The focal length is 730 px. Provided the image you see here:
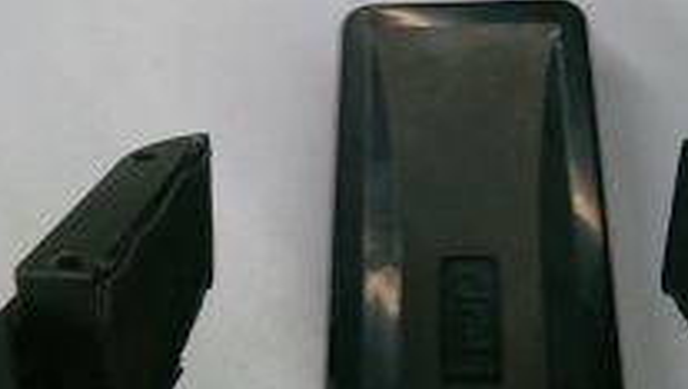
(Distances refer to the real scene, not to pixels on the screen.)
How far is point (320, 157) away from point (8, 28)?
94mm

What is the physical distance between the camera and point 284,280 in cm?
15.8

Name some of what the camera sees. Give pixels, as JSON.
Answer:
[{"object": "block", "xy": [470, 264]}]

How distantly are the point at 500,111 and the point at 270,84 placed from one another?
2.81 inches

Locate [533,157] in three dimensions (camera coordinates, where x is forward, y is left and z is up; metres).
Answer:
(0.123, -0.032, 0.006)

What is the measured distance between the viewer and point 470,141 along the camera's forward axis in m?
0.104

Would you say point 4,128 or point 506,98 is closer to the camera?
point 506,98

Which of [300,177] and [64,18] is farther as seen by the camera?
[64,18]

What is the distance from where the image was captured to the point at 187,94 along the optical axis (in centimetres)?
17.6

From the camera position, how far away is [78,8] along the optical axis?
18.8cm

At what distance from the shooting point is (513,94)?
12.1cm

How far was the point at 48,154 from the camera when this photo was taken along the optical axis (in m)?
0.176

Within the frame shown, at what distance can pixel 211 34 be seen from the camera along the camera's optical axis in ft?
0.590

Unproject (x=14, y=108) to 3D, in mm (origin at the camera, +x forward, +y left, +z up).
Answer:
(181, 82, 22)

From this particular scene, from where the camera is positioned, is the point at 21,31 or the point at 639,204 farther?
the point at 21,31

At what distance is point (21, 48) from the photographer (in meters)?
0.187

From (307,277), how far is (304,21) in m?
0.064

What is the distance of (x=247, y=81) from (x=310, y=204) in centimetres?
3.5
